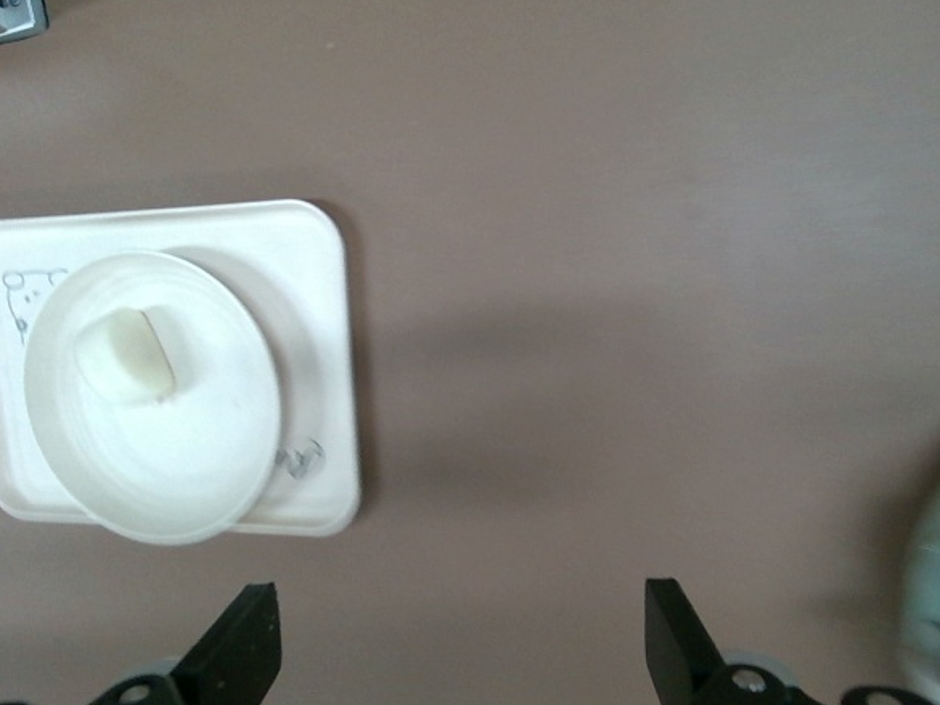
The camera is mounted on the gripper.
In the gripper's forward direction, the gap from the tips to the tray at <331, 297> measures 24 cm.
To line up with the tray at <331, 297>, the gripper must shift left.
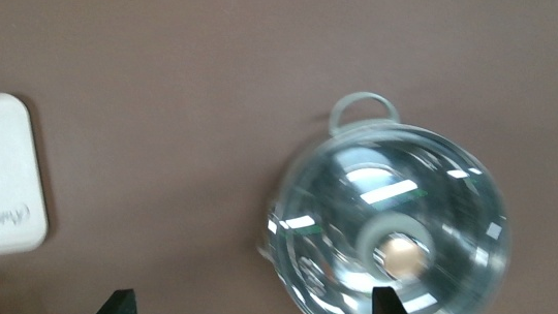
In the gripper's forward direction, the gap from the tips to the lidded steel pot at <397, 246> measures 21 cm.
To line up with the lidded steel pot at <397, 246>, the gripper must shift right.
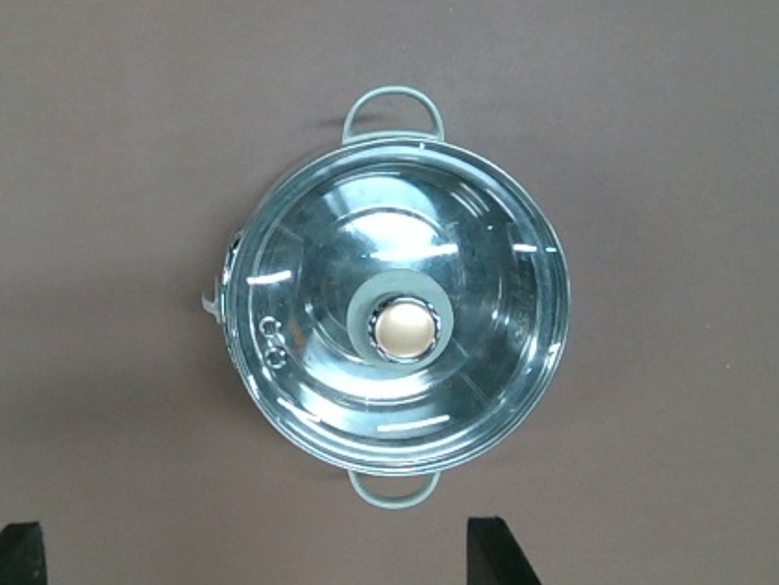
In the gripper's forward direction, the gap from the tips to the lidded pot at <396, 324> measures 30 cm.
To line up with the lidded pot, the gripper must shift right.
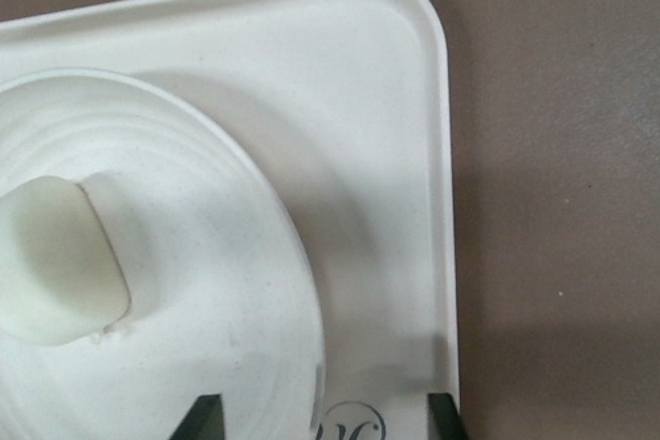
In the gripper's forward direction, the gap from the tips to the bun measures 2 cm.
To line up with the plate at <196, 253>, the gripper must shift left.
